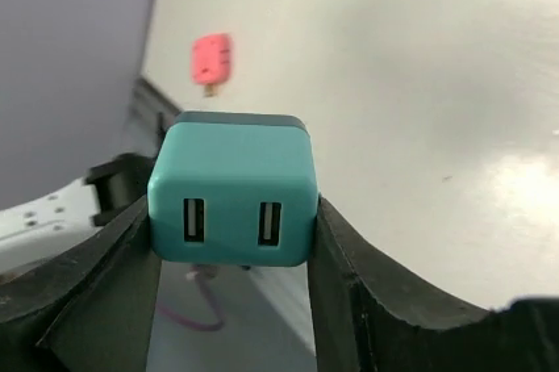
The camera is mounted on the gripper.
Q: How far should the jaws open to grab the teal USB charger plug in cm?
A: 3.9
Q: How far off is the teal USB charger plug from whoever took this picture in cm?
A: 12.0
